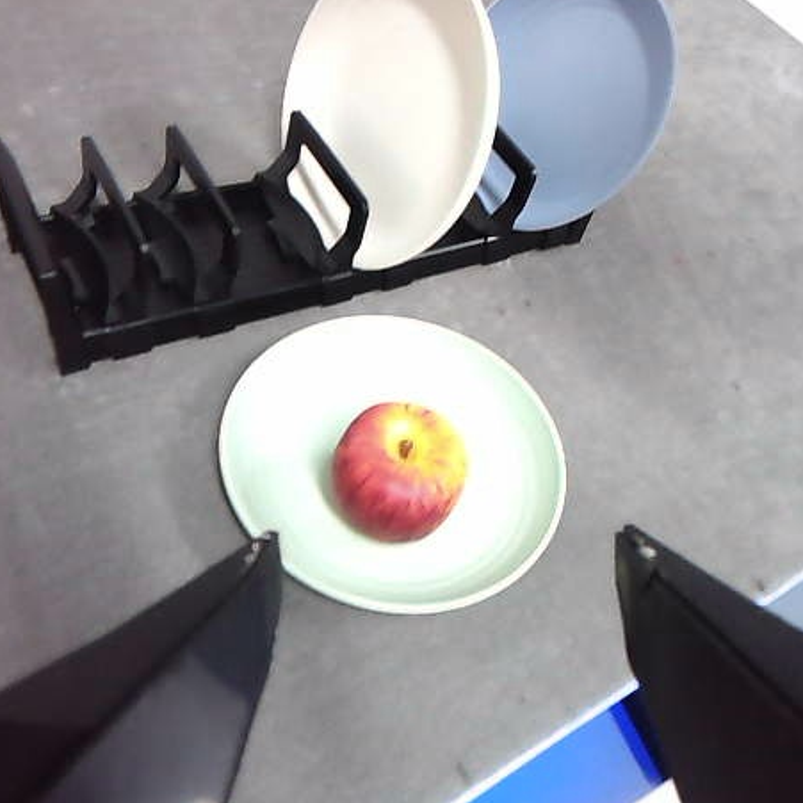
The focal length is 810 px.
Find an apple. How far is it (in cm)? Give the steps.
Pixel: (397, 458)
Edges: (366, 533), (429, 409)
Size in pixels = sqrt((429 - 366)**2 + (533 - 409)**2) = 139 px
Real size ~ 7.2 cm
Depth = focal length * real size / size in pixels = 810 * 7.2 / 139 = 42.0 cm
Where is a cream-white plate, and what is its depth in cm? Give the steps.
Pixel: (291, 405)
Edges: (225, 408), (557, 519)
Size in pixels = sqrt((557 - 225)**2 + (519 - 408)**2) = 350 px
Real size ~ 19.9 cm
Depth = focal length * real size / size in pixels = 810 * 19.9 / 350 = 46.1 cm
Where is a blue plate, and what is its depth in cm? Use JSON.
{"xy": [584, 34], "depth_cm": 60.9}
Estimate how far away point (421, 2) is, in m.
0.52
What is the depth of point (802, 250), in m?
0.73
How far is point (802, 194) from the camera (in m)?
0.79
